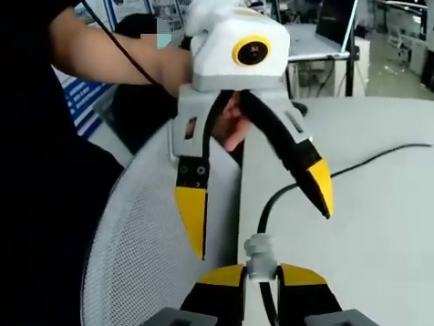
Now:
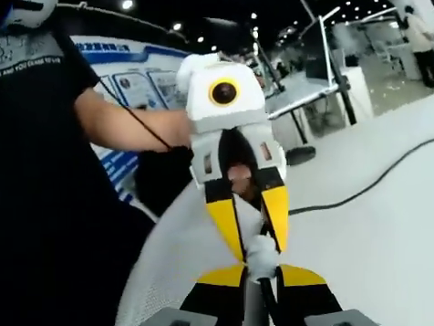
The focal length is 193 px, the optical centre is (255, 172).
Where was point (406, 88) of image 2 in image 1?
[403, 76]
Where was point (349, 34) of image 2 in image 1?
[367, 7]
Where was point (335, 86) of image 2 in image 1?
[347, 54]
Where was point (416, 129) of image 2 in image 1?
[411, 128]
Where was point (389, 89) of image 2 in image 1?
[386, 69]
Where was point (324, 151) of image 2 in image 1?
[315, 113]
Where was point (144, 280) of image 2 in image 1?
[110, 236]
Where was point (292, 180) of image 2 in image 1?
hidden
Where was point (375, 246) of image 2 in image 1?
[347, 231]
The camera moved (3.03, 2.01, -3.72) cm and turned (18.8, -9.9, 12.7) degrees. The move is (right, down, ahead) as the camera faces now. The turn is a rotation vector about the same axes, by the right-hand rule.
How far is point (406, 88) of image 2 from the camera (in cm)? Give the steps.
Same point in image 1: (403, 76)
Lens distortion: too large to triangulate
Depth by eye: about 236.2 cm
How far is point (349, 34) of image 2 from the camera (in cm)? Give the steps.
Same point in image 1: (367, 7)
Lens distortion: too large to triangulate
Depth by eye: about 363.8 cm
